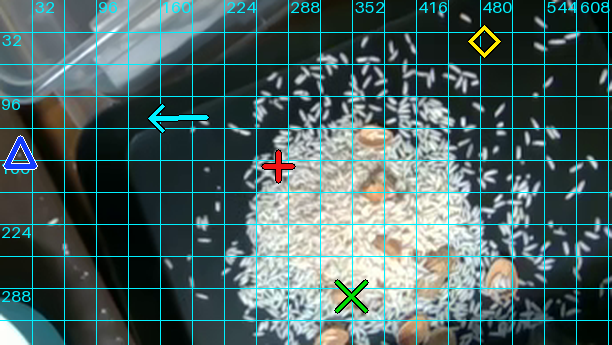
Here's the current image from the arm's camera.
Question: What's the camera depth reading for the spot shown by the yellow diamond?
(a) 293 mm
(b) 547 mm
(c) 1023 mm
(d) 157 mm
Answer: a

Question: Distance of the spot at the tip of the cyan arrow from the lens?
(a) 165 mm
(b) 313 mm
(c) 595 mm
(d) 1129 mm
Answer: b

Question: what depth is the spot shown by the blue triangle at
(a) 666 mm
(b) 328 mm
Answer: b

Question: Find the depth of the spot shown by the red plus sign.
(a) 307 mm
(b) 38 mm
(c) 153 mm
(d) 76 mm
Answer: a

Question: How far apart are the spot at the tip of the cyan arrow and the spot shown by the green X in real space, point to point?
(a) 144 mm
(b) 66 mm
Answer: a

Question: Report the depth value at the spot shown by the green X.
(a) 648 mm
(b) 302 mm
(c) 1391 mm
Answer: b

